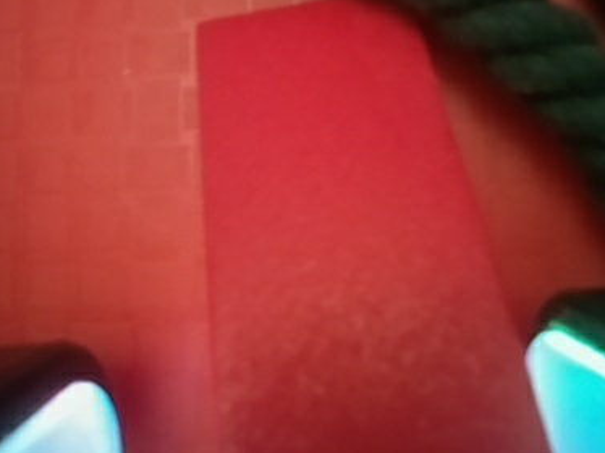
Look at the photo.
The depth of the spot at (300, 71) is 2.7 inches.
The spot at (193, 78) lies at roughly 3.0 inches from the camera.
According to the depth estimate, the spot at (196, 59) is 2.8 inches from the camera.
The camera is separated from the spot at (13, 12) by 3.1 inches.
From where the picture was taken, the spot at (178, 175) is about 3.0 inches away.
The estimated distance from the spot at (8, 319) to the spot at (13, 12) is 1.8 inches.
